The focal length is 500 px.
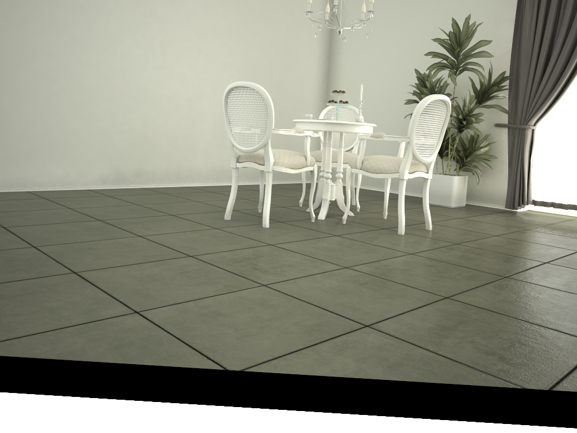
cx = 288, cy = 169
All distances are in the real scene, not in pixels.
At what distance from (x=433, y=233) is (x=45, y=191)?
3653 mm

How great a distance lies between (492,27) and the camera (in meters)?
5.79

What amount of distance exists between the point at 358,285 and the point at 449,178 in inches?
139

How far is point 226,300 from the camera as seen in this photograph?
2029 mm

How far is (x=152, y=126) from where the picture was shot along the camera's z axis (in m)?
5.71

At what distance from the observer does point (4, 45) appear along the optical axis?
4.62 meters

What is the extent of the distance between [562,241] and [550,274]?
1230 mm

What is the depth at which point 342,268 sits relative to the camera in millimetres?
2648

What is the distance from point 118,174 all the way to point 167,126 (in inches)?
31.6

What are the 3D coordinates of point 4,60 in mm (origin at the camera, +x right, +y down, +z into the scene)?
(-2645, -1012, 4628)

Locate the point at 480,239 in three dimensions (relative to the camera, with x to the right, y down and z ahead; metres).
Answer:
(1.43, 0.52, 3.70)

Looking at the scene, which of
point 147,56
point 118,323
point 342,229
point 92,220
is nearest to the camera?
point 118,323

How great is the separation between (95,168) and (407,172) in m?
3.34

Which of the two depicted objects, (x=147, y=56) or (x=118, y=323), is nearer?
(x=118, y=323)

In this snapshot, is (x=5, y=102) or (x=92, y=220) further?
(x=5, y=102)

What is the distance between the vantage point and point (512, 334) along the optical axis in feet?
6.03

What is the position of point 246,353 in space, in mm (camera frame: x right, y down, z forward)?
(-131, 572, 1549)

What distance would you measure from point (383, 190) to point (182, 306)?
5.28m

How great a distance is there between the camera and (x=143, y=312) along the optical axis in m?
1.84

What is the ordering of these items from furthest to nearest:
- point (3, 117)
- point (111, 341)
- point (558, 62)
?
point (558, 62), point (3, 117), point (111, 341)

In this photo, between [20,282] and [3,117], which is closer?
[20,282]

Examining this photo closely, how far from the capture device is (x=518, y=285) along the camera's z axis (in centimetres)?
251

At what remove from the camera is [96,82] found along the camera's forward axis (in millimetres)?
5229
